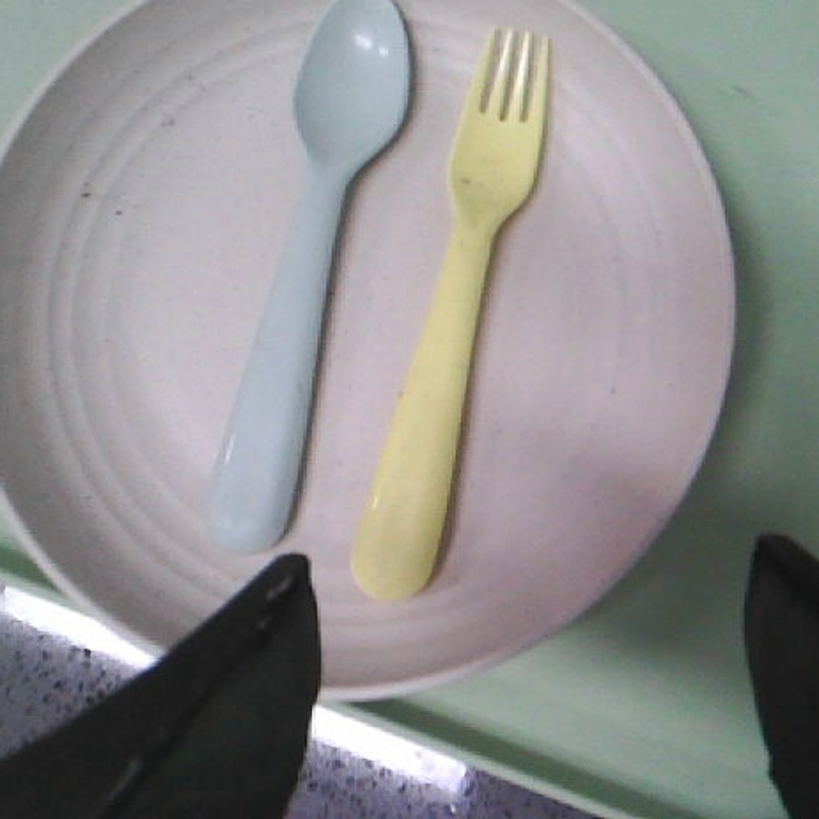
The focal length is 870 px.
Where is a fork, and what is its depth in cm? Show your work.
Position in the image: (454, 348)
Endpoints: (387, 602), (527, 33)
Size in pixels = sqrt((527 - 387)**2 + (602 - 33)**2) = 586 px
Physical size ~ 16.8 cm
Depth = focal length * physical size / size in pixels = 870 * 16.8 / 586 = 24.9 cm
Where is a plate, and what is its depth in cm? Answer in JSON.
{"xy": [587, 376], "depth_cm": 25.0}
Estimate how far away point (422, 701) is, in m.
0.23
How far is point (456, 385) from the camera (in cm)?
24.4
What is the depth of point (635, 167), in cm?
25.3
